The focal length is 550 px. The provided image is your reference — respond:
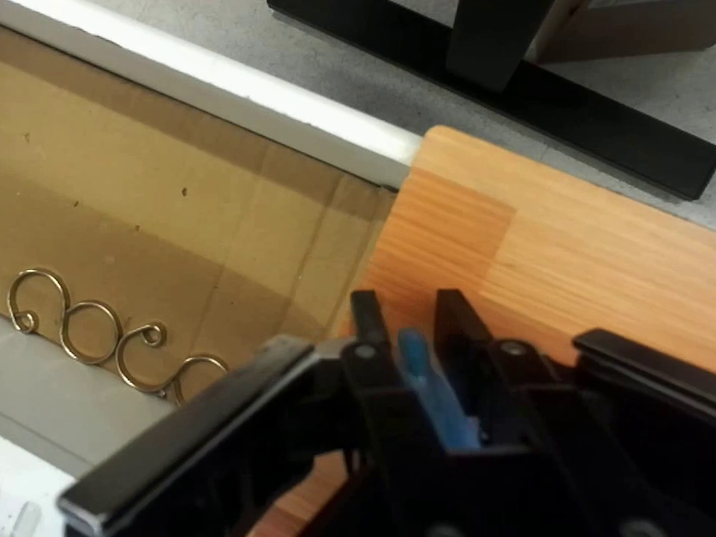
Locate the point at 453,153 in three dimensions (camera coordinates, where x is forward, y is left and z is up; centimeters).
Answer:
(18.0, -3.1, 3.8)

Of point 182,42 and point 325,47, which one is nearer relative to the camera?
point 182,42

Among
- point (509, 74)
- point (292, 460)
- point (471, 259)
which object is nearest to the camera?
point (292, 460)

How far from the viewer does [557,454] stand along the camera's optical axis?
8.8 cm

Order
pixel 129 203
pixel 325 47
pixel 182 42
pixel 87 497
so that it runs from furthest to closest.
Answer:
pixel 325 47, pixel 129 203, pixel 182 42, pixel 87 497

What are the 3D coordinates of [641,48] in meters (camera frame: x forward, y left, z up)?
(0.713, -0.356, 0.277)

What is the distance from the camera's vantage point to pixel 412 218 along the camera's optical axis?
18.2 cm

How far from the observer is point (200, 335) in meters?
0.293

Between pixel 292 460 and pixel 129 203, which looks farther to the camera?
pixel 129 203

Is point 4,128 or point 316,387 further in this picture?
point 4,128

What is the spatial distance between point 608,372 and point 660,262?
72mm

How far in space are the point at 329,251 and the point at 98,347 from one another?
0.144m

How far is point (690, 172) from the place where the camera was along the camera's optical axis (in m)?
0.700

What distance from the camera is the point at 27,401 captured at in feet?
0.773

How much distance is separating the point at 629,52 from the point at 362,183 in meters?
0.615

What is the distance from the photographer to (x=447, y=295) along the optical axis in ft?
0.548

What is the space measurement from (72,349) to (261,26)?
63.3cm

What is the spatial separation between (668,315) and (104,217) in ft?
0.877

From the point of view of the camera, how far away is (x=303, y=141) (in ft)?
0.778

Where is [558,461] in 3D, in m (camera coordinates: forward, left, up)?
(0.086, -0.031, -0.030)

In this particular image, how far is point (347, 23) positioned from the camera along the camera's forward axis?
75.3 centimetres

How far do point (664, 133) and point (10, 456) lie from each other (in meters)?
0.757

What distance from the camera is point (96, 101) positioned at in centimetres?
28.6
